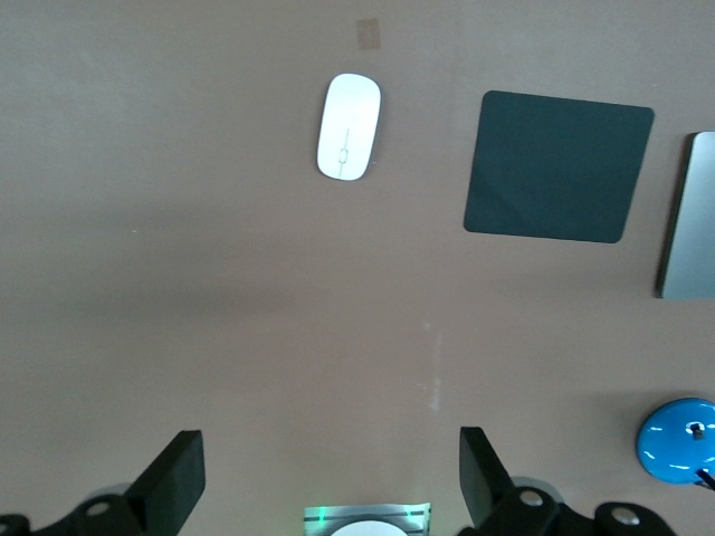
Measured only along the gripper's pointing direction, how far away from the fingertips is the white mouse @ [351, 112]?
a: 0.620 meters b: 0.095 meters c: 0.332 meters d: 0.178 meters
c
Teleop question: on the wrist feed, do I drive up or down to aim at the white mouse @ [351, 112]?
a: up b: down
a
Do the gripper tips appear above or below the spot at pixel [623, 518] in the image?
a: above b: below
a
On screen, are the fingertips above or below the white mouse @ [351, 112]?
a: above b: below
b
